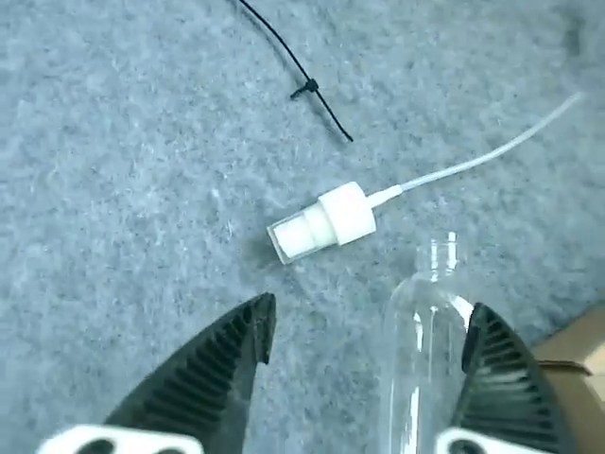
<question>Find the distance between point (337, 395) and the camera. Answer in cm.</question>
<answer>16.8 cm</answer>
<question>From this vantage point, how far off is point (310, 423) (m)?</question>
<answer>0.165 m</answer>
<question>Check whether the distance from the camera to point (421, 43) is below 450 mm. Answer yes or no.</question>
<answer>yes</answer>
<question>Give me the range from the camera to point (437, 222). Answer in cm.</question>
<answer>18.7 cm</answer>
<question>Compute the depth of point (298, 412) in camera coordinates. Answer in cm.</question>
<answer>16.6 cm</answer>
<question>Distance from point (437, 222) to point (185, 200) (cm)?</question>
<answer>11.1 cm</answer>
